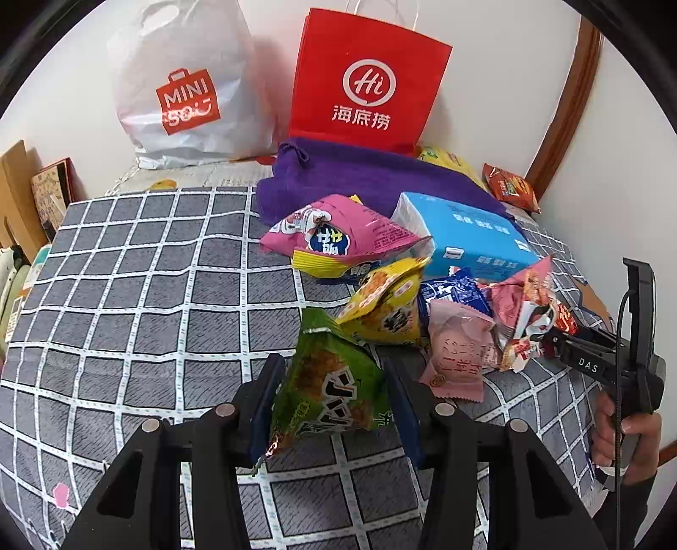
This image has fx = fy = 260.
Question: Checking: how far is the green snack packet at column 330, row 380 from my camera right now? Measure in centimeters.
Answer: 10 cm

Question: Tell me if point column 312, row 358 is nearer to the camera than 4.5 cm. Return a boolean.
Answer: false

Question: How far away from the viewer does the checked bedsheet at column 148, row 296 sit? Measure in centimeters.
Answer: 16 cm

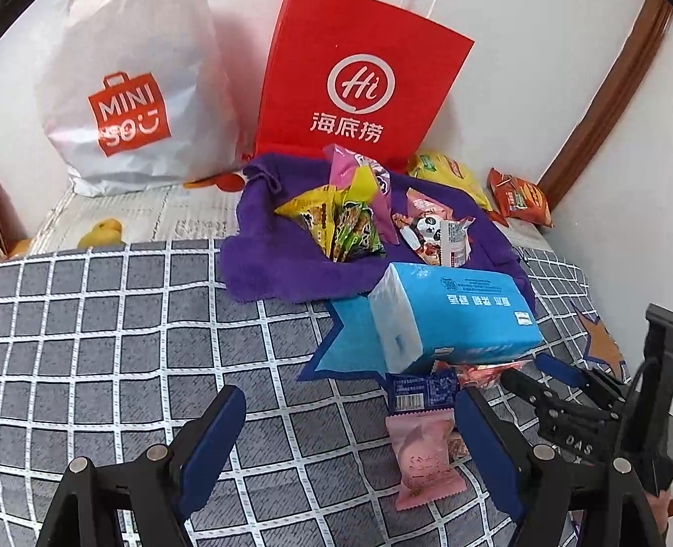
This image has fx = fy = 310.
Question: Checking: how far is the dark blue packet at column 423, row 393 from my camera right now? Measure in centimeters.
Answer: 21 cm

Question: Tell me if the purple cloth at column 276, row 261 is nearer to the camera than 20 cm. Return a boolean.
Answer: false

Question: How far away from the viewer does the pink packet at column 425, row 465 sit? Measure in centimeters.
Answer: 17 cm

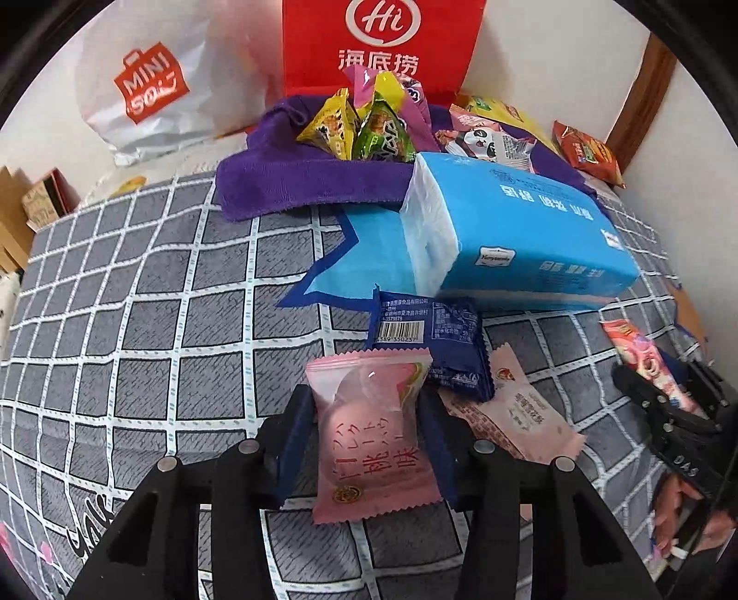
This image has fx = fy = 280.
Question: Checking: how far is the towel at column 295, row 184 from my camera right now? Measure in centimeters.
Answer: 16 cm

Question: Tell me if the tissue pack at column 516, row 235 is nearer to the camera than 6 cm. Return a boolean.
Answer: false

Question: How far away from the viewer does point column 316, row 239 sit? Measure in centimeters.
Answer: 17 cm

